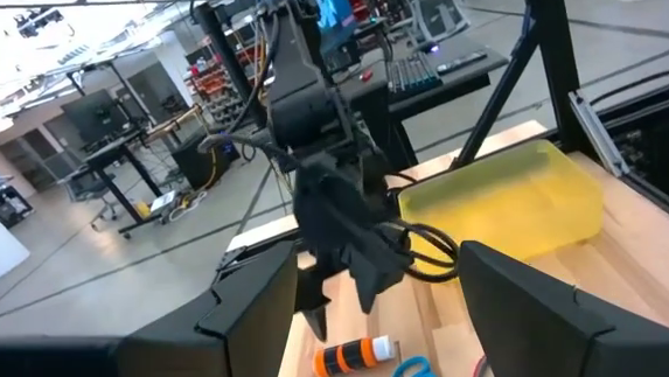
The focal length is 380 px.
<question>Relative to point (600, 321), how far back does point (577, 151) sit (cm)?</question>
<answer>56.3</answer>
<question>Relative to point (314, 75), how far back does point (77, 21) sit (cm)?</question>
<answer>453.0</answer>
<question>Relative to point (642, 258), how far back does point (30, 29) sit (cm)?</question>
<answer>434.9</answer>
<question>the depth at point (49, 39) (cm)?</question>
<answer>486.6</answer>
